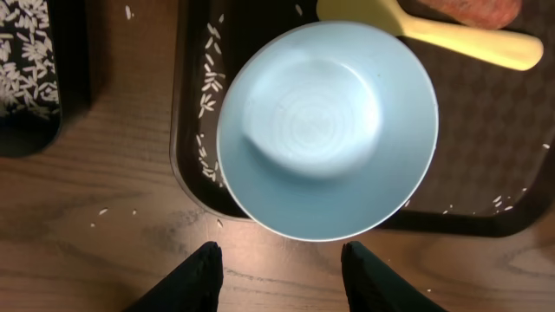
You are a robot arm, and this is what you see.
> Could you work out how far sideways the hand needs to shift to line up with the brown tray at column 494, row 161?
right by 0.170 m
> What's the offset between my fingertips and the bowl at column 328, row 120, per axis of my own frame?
right by 0.033 m, up by 0.010 m, forward by 0.111 m
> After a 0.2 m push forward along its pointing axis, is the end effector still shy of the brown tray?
no
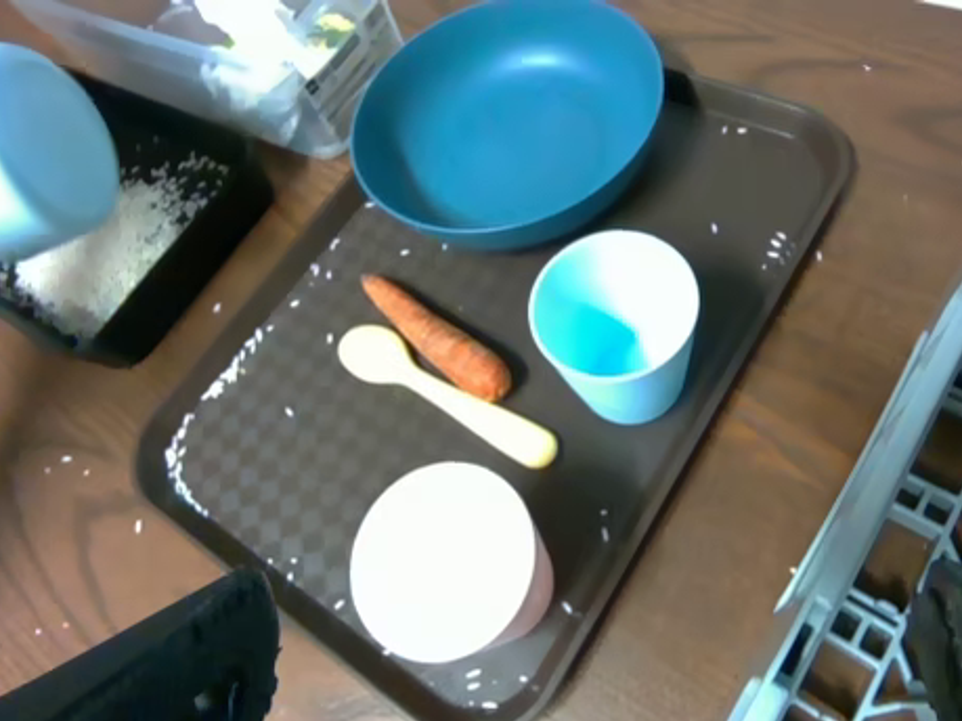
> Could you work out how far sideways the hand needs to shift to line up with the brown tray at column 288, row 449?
left by 0.174 m
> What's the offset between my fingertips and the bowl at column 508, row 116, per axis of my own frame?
left by 0.054 m, up by 0.038 m, forward by 0.432 m
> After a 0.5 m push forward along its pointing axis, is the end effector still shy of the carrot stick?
no
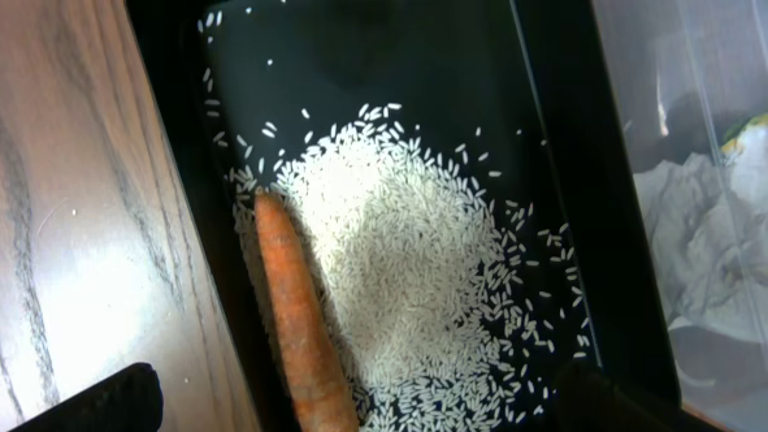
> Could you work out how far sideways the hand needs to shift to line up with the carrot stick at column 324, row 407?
left by 0.013 m
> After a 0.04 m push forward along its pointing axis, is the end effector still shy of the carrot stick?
yes
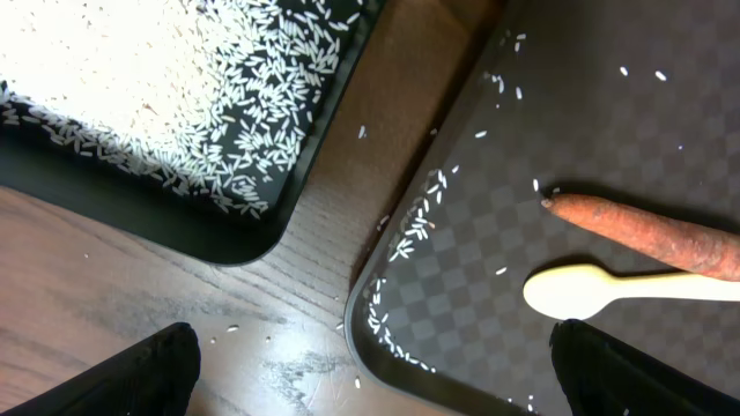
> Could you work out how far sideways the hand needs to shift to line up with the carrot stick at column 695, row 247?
right by 0.182 m
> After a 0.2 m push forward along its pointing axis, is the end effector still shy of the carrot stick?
no
